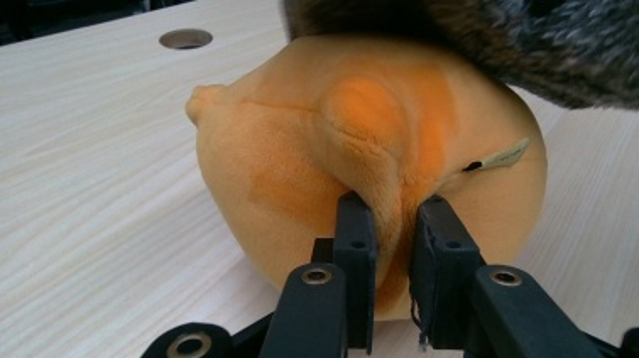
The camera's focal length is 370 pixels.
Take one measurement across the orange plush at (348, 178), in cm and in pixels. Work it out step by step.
Real span ≈ 9.7 cm
Opposite edges: (235, 236), (516, 95)
Apparent span = √((516 - 235)² + (236 - 95)²) = 314 px
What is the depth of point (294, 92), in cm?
9.7
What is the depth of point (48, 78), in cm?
29.6
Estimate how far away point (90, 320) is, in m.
0.164
